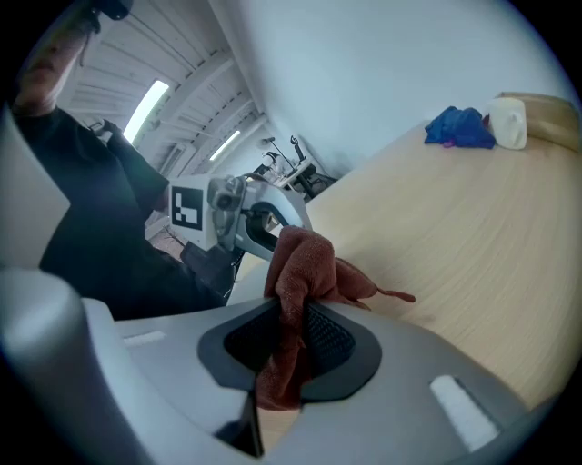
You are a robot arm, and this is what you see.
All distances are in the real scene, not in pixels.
The direct distance between pixel (278,205) and pixel (388,296) works out to 17 centimeters.
Depth comparison of pixel (386,263) and pixel (227,112): the farther is pixel (227,112).
From the viewpoint of this photo, pixel (215,115) is 272 centimeters away.
Checking pixel (347,122) against pixel (278,205), the one with less depth is pixel (278,205).
